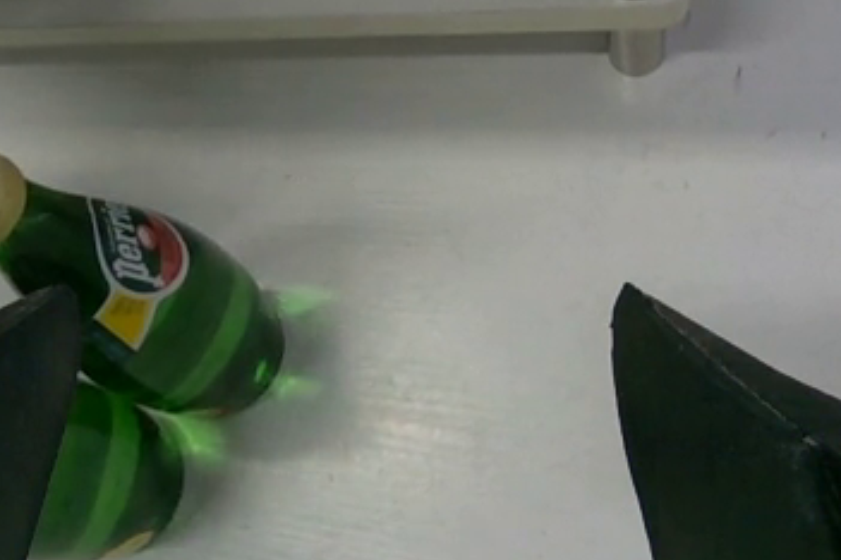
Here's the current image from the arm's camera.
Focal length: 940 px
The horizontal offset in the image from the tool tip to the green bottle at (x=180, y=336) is 6.3 centimetres to the left.
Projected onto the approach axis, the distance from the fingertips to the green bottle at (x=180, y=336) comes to 9.1 centimetres.
